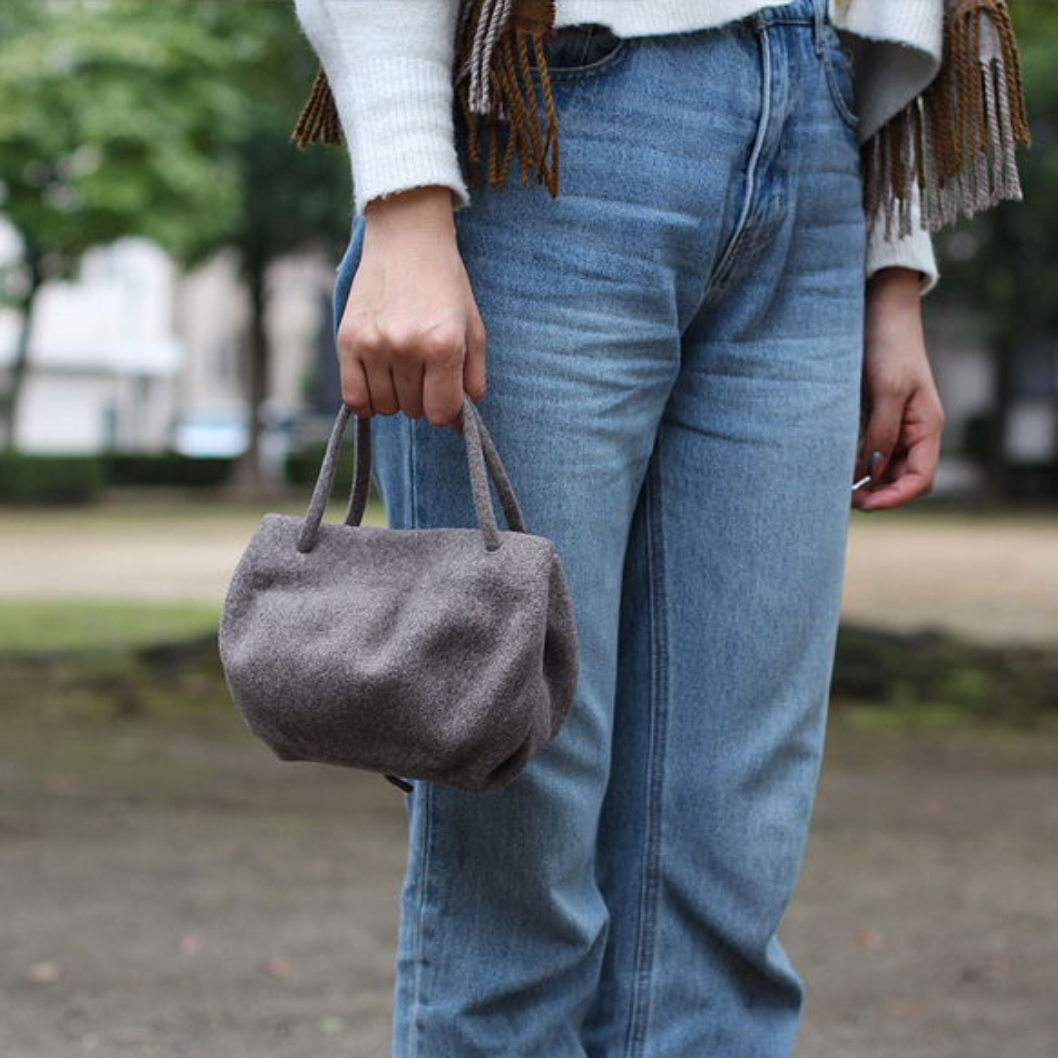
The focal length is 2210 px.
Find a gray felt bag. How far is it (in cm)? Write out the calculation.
Location: (401, 634)
Edges: (224, 608), (576, 659)
Size in pixels = √((576 − 224)² + (659 − 608)²) = 356 px
Real size ≈ 21.0 cm
Distance from the camera = focal length × real size ÷ size in pixels = 2210 × 21.0 ÷ 356 = 130.4 cm
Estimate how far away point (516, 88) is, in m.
1.332
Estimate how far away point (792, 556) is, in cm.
147.2
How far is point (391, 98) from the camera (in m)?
1.332
